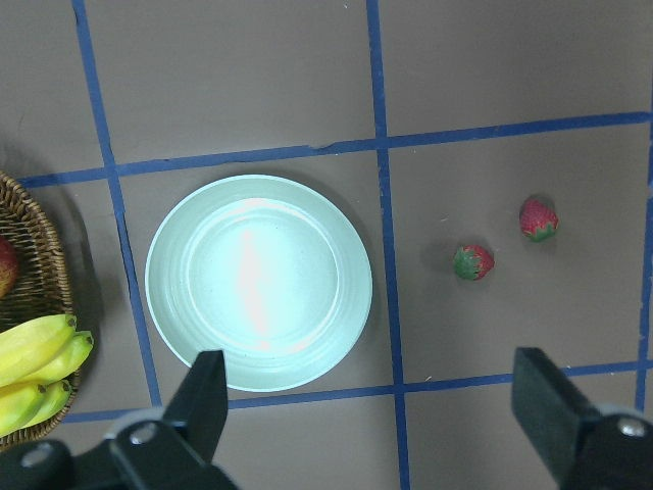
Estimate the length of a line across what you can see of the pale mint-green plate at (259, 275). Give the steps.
True size ≈ 19.8 cm
Edges: (157, 231), (360, 332)
Apparent size = √((360 − 157)² + (332 − 231)²) = 227 px
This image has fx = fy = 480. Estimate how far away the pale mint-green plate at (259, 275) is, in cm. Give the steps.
Distance from the camera = focal length × true size / apparent size = 480 × 19.8 / 227 = 41.9 cm
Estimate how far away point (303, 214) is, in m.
0.417
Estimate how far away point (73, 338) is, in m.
0.383
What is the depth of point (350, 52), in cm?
39.8
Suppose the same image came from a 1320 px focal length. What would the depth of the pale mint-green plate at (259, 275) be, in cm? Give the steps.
Distance from the camera = focal length × true size / apparent size = 1320 × 19.8 / 227 = 115.1 cm
